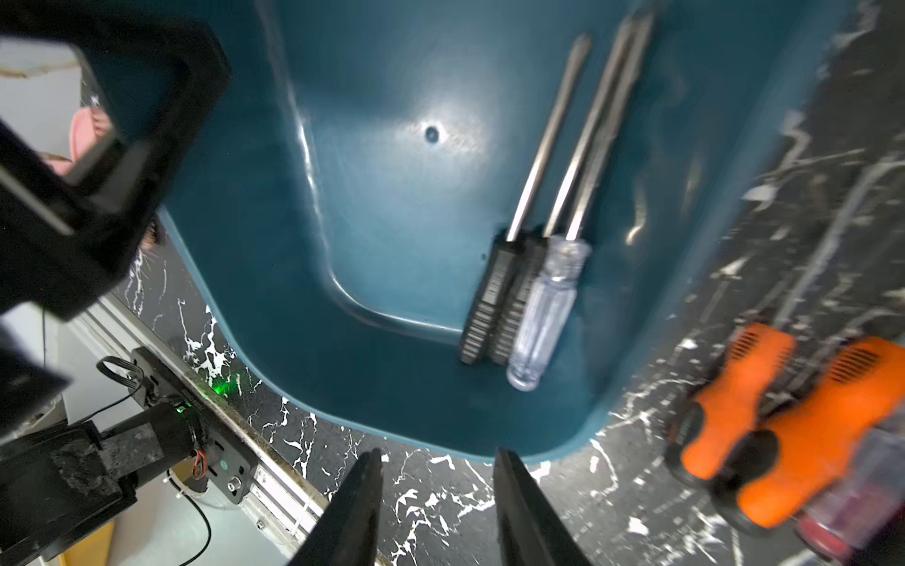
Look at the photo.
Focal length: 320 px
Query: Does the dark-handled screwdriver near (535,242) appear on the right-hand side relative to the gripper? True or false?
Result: True.
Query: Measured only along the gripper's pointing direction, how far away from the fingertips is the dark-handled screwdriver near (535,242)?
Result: 8.5 centimetres.
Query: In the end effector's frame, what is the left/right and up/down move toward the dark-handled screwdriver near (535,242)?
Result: 4.5 centimetres to the right; 3.7 centimetres up.
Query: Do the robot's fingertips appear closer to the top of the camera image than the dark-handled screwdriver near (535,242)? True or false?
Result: False.
